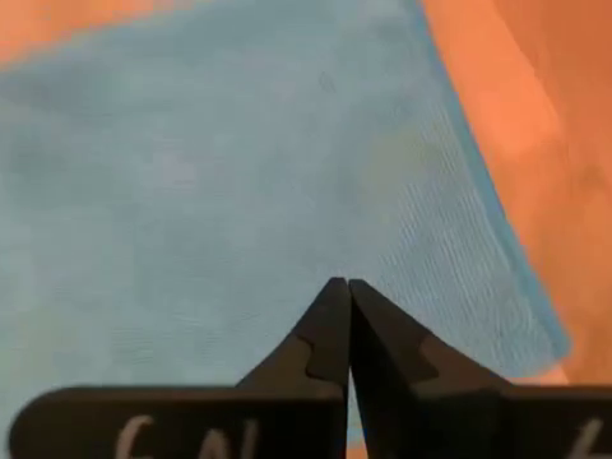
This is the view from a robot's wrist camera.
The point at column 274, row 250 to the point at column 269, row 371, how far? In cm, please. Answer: 11.3 centimeters
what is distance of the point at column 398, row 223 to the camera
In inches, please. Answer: 6.6 inches
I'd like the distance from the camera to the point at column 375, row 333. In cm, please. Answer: 7.4 centimeters
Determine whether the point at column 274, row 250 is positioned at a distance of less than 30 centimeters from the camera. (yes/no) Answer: yes
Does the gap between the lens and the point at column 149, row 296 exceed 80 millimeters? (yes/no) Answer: yes
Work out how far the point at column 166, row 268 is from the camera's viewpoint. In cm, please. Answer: 17.9 centimeters
